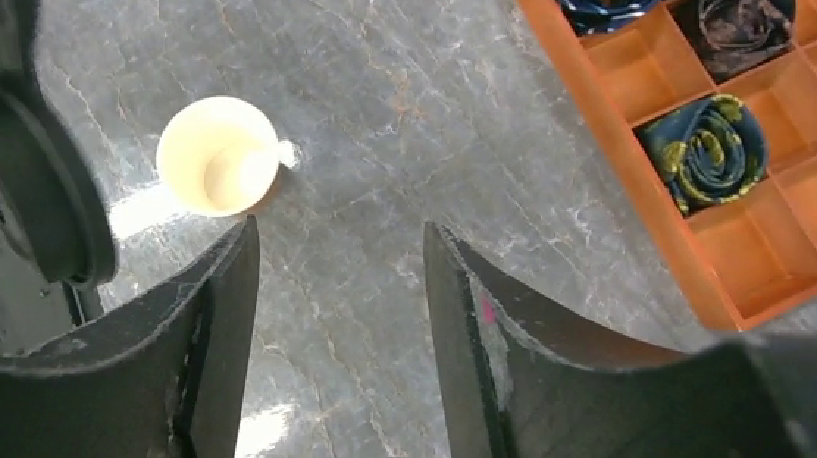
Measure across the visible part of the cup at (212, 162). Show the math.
Physical size: about 8.8 cm
Edge pixels: (175, 196), (265, 114)
Size in the image = sqrt((265 - 175)^2 + (196 - 114)^2) = 122 px
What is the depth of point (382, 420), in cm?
45.6
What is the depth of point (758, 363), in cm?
3.3
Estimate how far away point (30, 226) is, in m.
0.19
